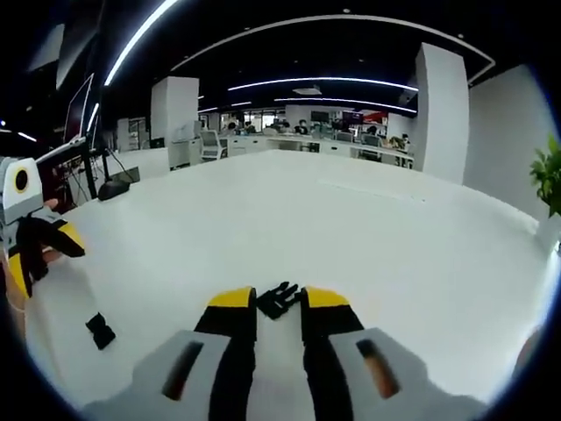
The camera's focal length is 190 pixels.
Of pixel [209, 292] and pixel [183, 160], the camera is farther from pixel [183, 160].
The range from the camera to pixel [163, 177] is 0.44 meters.
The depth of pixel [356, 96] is 4.07 meters.
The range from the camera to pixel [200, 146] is 3.07 meters.
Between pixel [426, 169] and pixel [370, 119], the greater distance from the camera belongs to pixel [370, 119].
